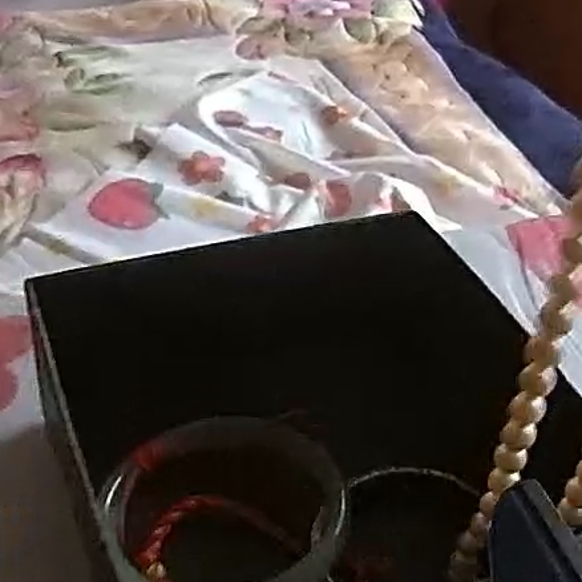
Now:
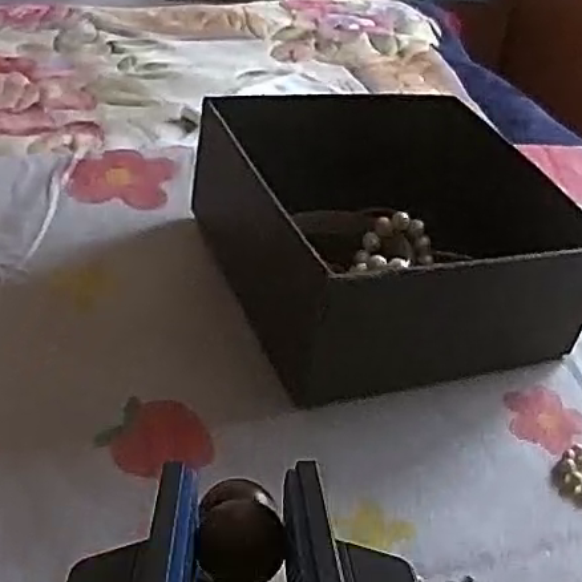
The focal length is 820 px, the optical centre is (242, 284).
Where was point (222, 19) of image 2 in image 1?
[181, 14]
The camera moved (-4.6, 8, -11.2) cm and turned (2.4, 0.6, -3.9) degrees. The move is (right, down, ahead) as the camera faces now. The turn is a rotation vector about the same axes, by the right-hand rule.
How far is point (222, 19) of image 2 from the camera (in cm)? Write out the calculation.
In image 1: (181, 14)
Lens distortion: too large to triangulate
Estimated depth ~ 136.4 cm
